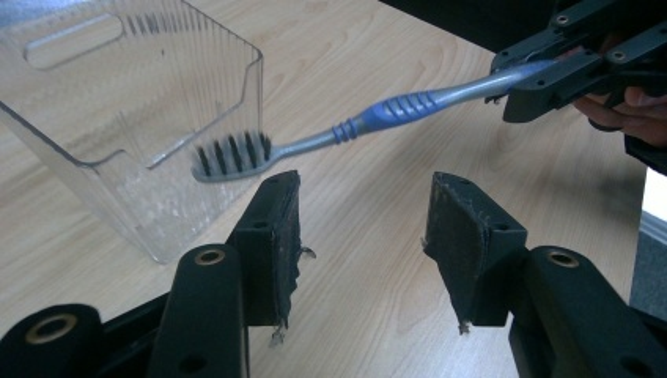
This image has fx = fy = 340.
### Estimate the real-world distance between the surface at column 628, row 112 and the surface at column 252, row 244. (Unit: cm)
24.8

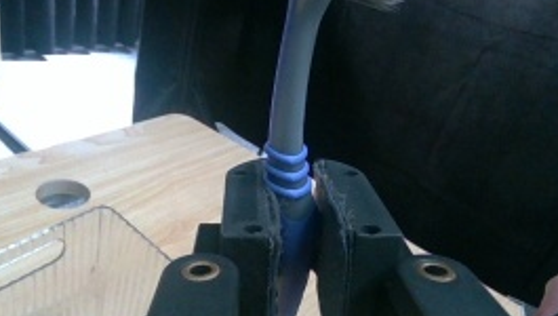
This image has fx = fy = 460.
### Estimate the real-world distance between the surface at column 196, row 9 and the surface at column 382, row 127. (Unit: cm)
64.0

